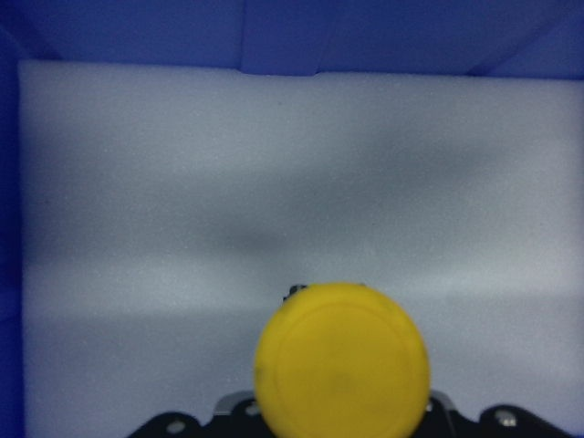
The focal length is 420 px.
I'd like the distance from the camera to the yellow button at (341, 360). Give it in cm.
10.7cm
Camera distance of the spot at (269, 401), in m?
0.105m
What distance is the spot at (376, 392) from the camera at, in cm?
10.4cm
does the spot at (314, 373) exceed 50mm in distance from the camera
yes
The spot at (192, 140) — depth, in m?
0.200m
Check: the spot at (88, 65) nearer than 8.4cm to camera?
no
